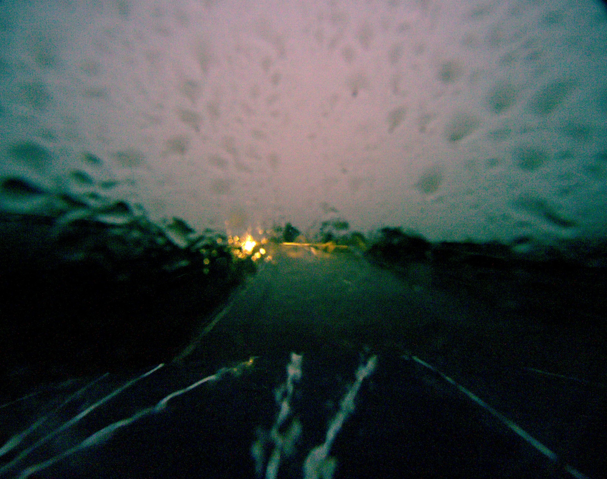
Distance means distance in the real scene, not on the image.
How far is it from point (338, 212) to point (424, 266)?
10.2m

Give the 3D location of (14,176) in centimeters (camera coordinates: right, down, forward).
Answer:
(-2940, -639, 2261)

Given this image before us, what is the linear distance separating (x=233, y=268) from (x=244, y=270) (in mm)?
720

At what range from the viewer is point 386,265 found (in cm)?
1272

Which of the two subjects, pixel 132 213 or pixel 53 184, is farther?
pixel 132 213

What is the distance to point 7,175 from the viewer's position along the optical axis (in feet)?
73.3

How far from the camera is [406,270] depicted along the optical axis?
428 inches

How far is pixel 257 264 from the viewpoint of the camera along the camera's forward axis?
49.7 ft

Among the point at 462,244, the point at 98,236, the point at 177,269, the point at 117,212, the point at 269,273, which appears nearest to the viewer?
the point at 98,236

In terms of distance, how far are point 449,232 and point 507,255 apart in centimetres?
745

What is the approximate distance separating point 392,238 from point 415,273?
17.3 m

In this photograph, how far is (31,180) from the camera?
76.7 feet

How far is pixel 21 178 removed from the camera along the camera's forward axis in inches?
900

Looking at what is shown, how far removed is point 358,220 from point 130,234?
5.56 meters

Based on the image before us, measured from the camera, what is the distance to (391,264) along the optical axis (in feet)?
42.0

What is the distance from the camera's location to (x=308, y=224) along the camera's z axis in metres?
2.97

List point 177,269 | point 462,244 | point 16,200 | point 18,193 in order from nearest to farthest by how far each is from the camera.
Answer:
point 177,269, point 462,244, point 18,193, point 16,200

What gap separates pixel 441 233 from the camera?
2.65 meters

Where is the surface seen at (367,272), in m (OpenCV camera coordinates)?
(2.88, 1.51, 10.45)

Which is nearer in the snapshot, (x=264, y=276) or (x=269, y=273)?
(x=264, y=276)

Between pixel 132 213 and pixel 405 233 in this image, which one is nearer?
pixel 405 233

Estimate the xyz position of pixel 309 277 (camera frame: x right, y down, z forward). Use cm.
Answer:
(25, 161, 961)

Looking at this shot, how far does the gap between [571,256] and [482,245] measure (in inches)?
110
